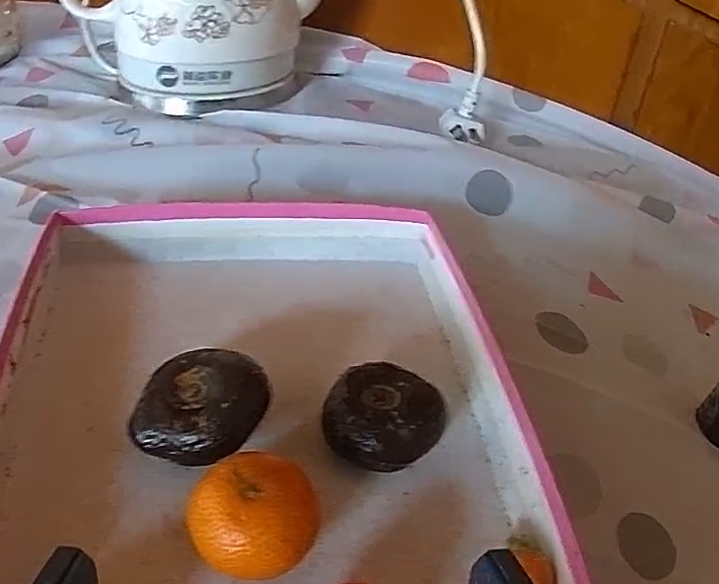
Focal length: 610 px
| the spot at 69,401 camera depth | 8.3 inches. |
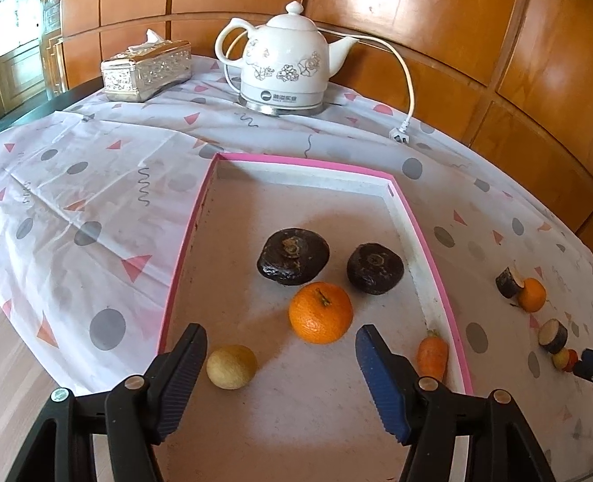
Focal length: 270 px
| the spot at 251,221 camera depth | 9.2 inches. |
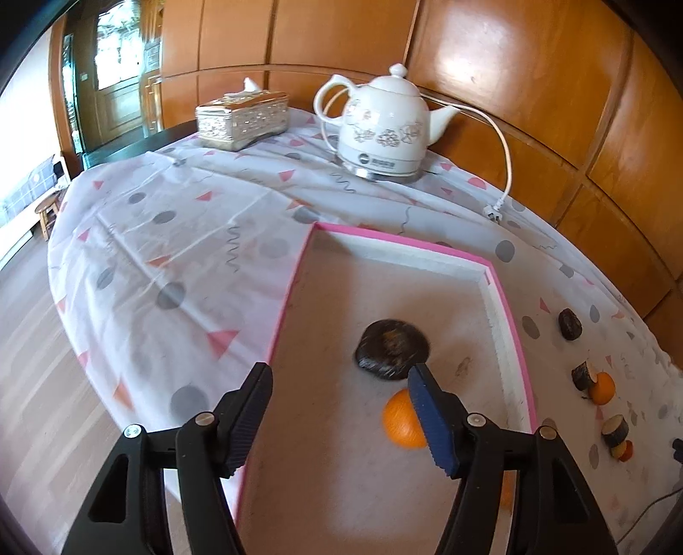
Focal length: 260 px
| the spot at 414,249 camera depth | 9.5 inches. |
